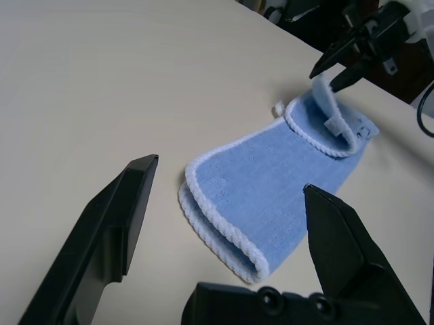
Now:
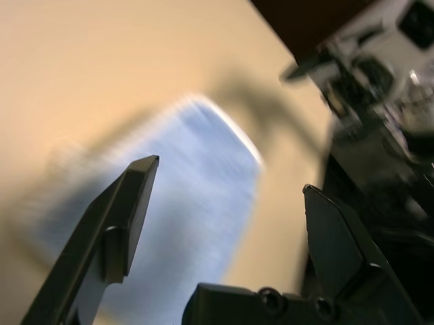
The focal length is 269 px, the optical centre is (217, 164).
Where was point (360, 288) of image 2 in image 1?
on the gripper
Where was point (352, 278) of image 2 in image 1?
on the gripper
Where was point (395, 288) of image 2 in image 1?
on the gripper
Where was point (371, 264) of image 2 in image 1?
on the gripper
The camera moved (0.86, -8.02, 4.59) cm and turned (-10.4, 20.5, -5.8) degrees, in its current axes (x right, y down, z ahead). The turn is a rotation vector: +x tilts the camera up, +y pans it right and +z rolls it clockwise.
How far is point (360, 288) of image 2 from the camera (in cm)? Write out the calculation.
Match in image 1: it moves with the camera, so can't triangulate
Depth by eye ~ 8.3 cm
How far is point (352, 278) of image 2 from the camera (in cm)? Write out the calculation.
Match in image 1: it moves with the camera, so can't triangulate
Depth by eye ~ 8.3 cm
